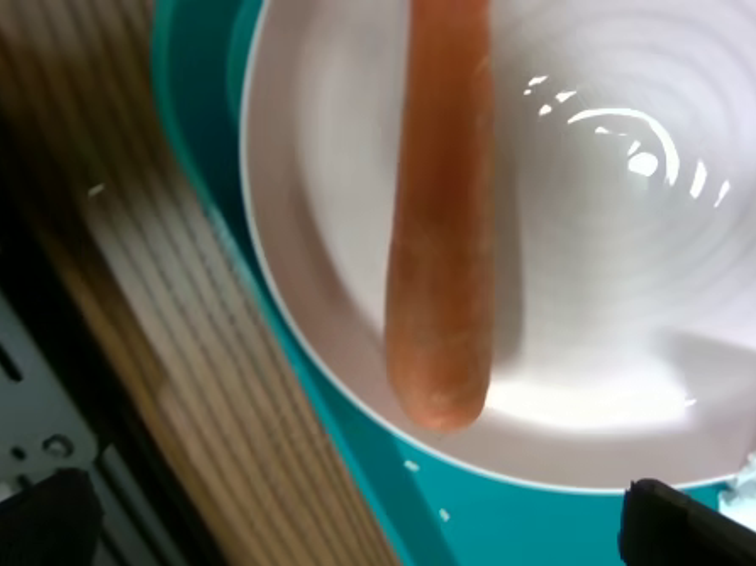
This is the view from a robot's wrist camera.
Compute the displacement from the fingertips to the plate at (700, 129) in the end-effector frame. I need it in centimeters. Format: JSON Positive means right and up and forward. -> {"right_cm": 8.6, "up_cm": 5.2, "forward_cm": 7.2}
How far are the fingers' ends from the carrot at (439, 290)? I need it in centimeters. Format: JSON -> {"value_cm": 5.8}
